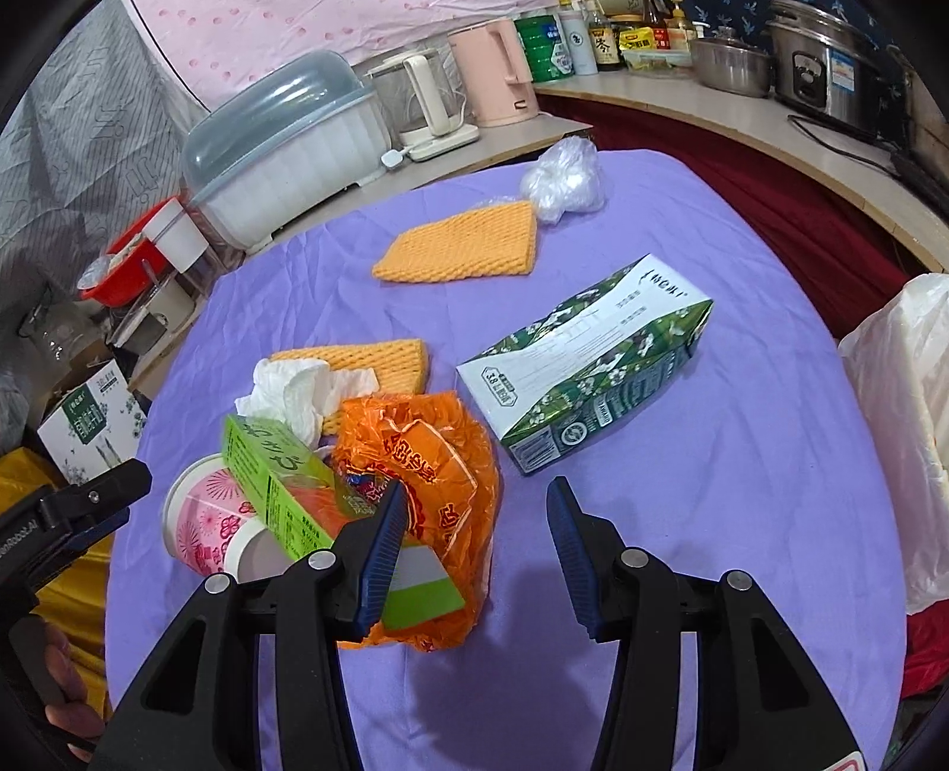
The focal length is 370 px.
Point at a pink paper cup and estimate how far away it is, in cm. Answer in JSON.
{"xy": [202, 522], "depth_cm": 14.3}
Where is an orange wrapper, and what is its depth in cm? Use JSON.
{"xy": [427, 475], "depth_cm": 15.0}
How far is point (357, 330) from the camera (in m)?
0.271
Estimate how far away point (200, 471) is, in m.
0.168
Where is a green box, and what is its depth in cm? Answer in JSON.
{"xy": [273, 475], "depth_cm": 13.5}
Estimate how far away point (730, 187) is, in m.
0.404
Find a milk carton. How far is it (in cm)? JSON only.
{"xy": [594, 368], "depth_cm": 14.7}
